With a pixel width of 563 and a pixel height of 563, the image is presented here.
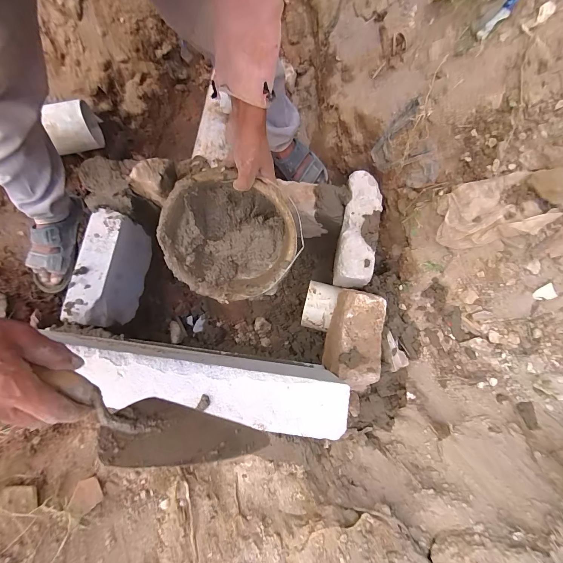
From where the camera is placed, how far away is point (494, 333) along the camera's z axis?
60.6 cm

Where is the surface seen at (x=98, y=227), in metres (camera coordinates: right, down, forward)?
(-0.425, -0.126, 0.703)

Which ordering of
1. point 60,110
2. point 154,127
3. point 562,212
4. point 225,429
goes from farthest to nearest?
1. point 154,127
2. point 60,110
3. point 562,212
4. point 225,429

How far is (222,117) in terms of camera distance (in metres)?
0.775

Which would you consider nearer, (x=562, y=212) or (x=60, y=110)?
(x=562, y=212)

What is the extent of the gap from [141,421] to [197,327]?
0.569 m

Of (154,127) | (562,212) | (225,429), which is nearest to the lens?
(225,429)

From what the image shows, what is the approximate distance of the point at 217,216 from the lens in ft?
2.022

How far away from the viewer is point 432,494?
47.5cm

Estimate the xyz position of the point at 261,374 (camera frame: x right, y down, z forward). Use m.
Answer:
(-0.028, 0.129, 0.420)

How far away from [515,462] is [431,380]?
17.1 cm

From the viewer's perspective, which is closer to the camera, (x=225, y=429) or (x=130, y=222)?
(x=225, y=429)

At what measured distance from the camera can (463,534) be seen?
0.419 m

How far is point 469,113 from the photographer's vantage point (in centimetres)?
56.7

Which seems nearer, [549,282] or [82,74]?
[549,282]

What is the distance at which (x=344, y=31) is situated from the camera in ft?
2.339

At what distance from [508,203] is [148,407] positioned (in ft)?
2.148

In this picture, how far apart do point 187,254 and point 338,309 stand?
12.82 inches

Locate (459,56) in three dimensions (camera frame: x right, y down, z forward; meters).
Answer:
(0.342, -0.432, 0.582)

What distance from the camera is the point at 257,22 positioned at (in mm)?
327

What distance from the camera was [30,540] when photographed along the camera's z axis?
441 millimetres

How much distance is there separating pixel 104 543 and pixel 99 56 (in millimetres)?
1050

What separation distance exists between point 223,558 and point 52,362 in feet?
1.354
